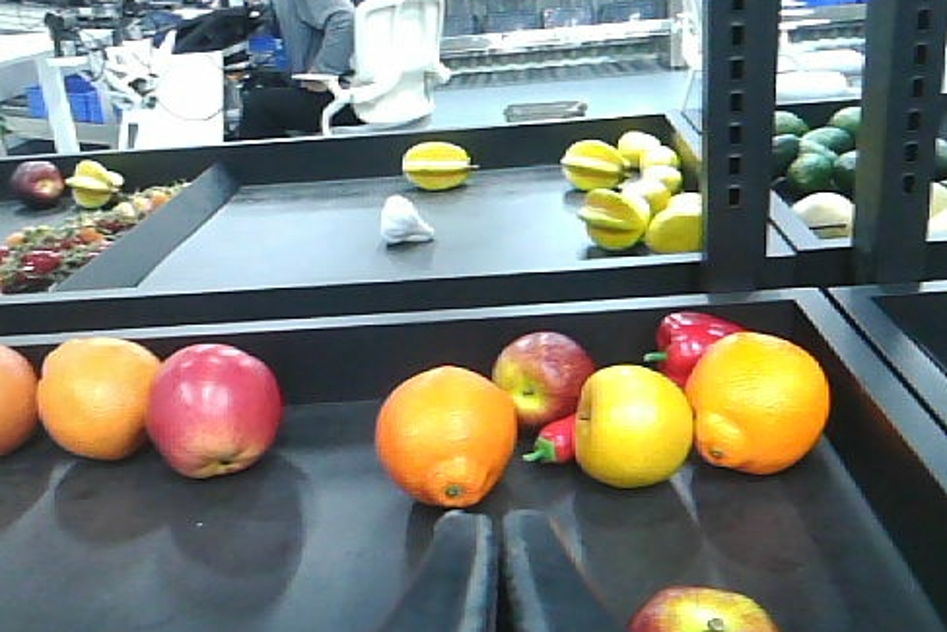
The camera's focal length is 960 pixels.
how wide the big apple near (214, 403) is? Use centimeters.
9.3 centimeters
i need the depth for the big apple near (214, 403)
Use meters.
0.676 meters
